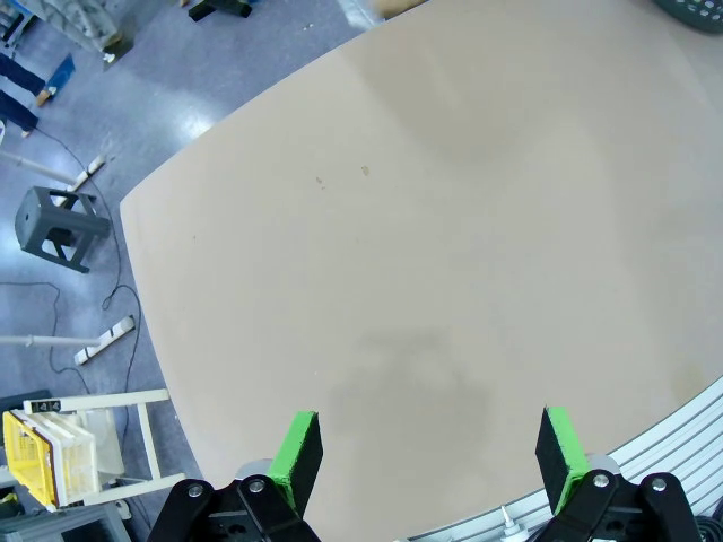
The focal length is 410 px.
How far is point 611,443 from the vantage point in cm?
34.5

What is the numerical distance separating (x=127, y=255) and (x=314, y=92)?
161.4 centimetres

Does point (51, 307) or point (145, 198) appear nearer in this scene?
point (145, 198)

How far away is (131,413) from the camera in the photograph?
158.2cm

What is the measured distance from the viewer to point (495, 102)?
421mm

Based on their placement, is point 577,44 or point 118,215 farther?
point 118,215

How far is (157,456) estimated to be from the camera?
1528 millimetres

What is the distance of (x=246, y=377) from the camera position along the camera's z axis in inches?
18.68

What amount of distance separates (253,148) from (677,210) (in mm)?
521

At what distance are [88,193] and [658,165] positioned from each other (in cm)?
239.9

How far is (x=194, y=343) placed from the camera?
1.649 ft

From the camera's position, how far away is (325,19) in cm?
155.4

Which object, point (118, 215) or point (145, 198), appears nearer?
point (145, 198)

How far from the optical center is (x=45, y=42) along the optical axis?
2449 millimetres

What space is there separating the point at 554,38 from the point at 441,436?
0.49m

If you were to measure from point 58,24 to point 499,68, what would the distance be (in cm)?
256.9

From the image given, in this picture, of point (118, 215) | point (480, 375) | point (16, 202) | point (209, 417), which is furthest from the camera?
point (16, 202)

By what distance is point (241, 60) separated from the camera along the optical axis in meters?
1.66

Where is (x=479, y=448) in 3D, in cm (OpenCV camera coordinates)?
(12.4, 17.8, 38.6)

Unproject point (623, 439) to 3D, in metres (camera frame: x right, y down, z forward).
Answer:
(0.275, 0.171, 0.342)

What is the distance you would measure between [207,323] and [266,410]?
136 millimetres

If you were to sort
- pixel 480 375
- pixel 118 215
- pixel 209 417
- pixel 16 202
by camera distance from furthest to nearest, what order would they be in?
pixel 16 202
pixel 118 215
pixel 209 417
pixel 480 375

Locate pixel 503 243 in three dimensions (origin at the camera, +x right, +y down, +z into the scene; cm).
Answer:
(14.8, -3.4, 40.5)
